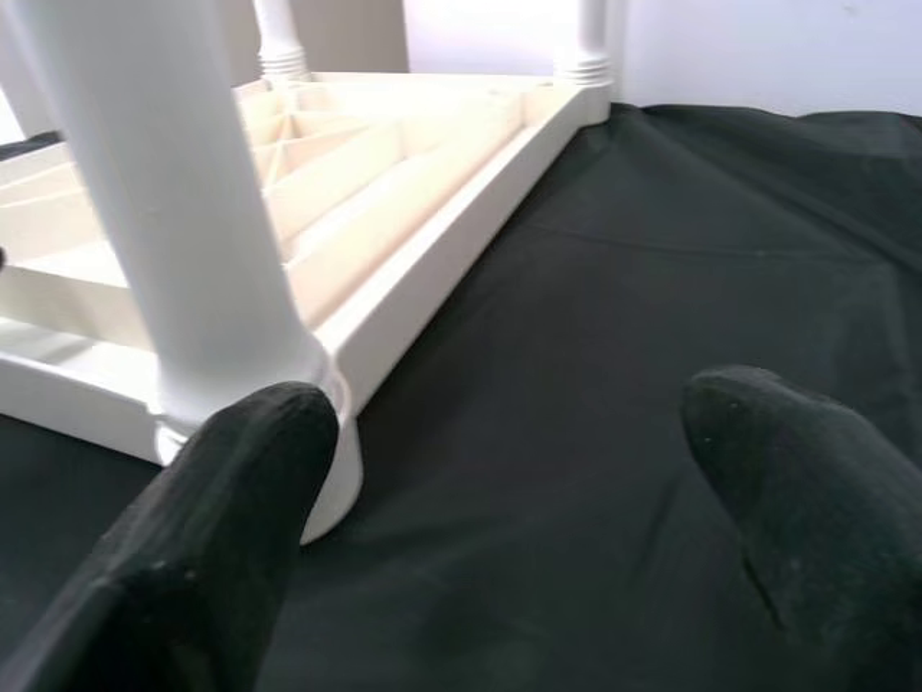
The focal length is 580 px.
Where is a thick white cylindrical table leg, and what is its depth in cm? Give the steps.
Location: (584, 61)
Endpoints: (555, 61), (610, 61)
Size in pixels = 610 - 555 = 55 px
Real size: about 5.0 cm
Distance = focal length * real size / size in pixels = 580 * 5.0 / 55 = 52.7 cm
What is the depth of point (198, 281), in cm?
12.2
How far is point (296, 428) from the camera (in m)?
0.082
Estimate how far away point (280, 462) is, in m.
0.076
